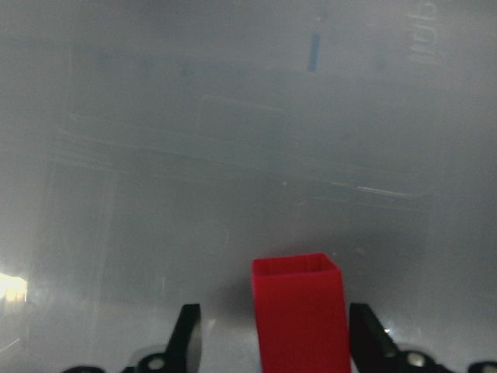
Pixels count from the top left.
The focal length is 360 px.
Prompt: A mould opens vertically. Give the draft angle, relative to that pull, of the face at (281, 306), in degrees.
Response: 85

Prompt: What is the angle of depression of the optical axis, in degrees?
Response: 89

